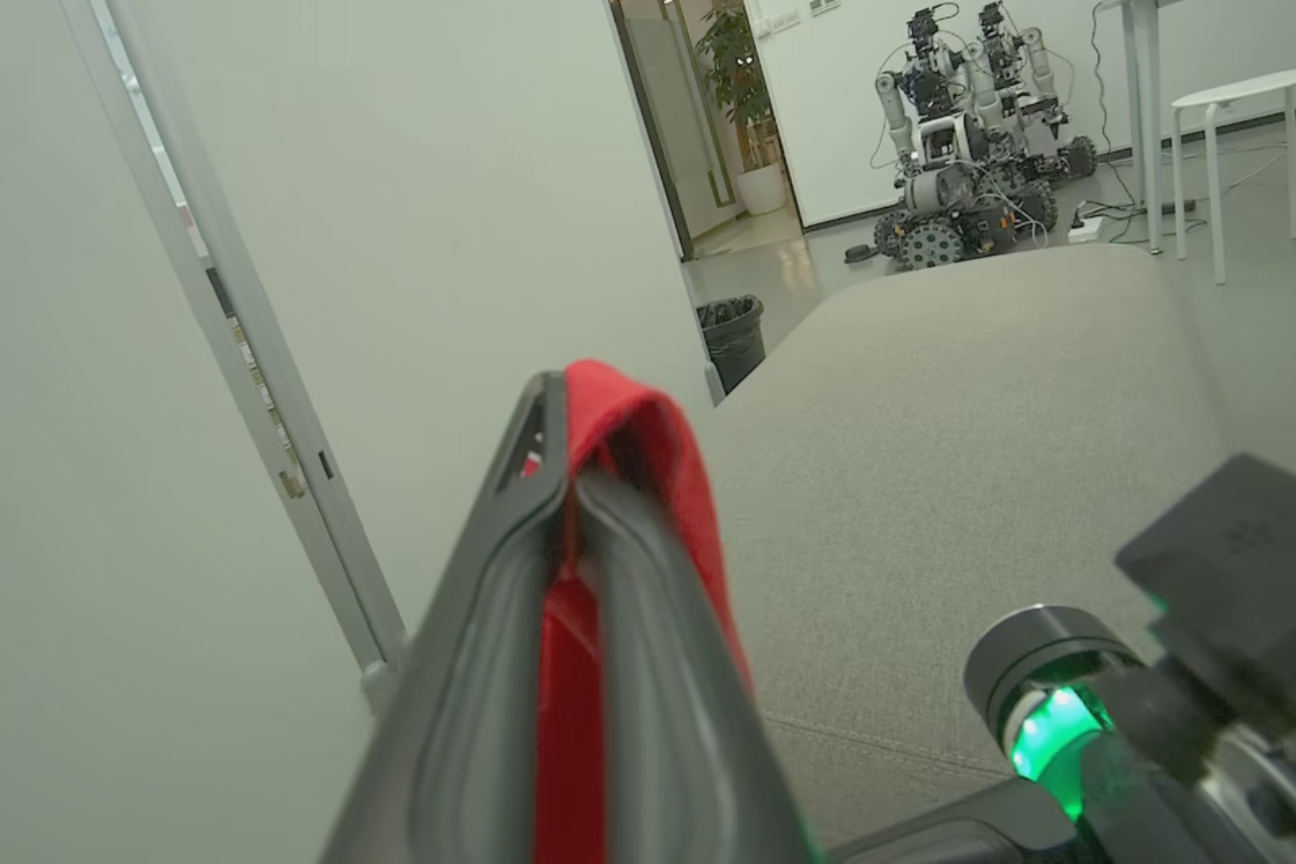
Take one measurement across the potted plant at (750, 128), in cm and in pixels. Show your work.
Real size: about 139.8 cm
Opposite edges: (714, 8), (775, 210)
Size in the image = sqrt((775 - 714)^2 + (210 - 8)^2) = 211 px
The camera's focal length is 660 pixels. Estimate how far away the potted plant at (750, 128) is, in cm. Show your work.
Distance = focal length * real size / size in the image = 660 * 139.8 / 211 = 437.3 cm
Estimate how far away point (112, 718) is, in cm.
59.9
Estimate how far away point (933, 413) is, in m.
0.657
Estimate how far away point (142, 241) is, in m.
0.671
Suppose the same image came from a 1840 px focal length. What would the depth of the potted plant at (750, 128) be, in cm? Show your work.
Distance = focal length * real size / size in the image = 1840 * 139.8 / 211 = 1219.1 cm
